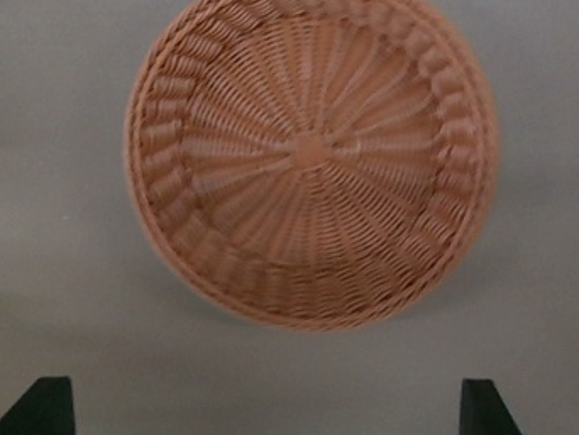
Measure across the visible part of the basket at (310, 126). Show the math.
Physical size ≈ 28.9 cm
Edges: (126, 146), (496, 146)
Size in the image = 496 - 126 = 370 px
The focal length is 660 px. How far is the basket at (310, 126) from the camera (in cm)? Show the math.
Distance from the camera = focal length × physical size / size in the image = 660 × 28.9 / 370 = 51.6 cm
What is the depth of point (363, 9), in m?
0.511
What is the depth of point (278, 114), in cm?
55.0
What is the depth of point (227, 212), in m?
0.569
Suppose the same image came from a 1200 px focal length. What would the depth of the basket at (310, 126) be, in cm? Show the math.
Distance from the camera = focal length × physical size / size in the image = 1200 × 28.9 / 370 = 93.7 cm
